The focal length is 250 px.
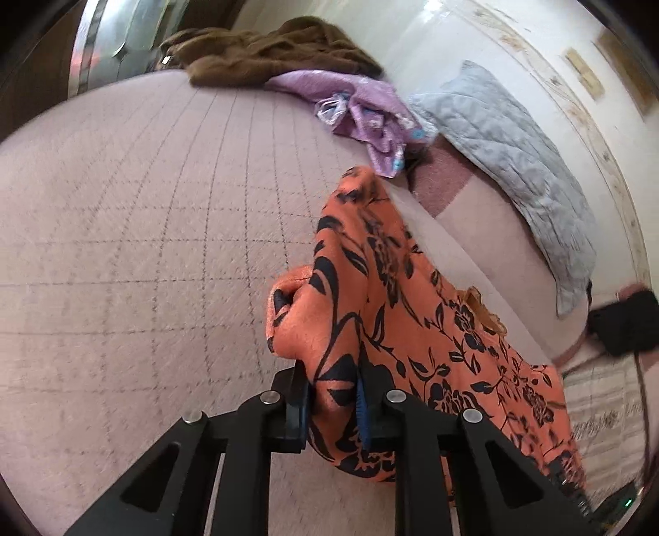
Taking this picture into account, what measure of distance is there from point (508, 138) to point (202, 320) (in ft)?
1.746

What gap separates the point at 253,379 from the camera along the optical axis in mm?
145

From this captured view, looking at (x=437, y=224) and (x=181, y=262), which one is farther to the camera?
(x=437, y=224)

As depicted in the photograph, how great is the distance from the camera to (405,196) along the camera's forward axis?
0.431 m

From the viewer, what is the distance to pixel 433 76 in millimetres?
510

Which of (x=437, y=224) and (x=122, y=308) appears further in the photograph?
(x=437, y=224)

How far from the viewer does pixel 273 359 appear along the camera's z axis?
0.159 meters

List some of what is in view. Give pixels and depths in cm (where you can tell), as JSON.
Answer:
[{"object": "brown garment", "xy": [268, 54]}, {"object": "pale checked bed cover", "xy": [144, 247], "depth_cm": 14.4}, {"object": "purple garment", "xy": [370, 115], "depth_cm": 34.5}]

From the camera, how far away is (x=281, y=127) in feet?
1.060

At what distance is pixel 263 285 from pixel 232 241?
45mm

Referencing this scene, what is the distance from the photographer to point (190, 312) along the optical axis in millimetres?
143

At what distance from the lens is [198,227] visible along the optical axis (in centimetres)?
17.7

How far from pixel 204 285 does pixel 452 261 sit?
1.275ft

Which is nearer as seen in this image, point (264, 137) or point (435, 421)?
point (435, 421)

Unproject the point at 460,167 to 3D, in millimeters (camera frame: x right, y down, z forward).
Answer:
(265, -231, 422)

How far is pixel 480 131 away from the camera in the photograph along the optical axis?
12.94 inches

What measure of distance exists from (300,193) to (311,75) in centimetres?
26.0

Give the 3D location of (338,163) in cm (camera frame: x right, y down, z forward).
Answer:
(1.5, -17.6, 34.7)
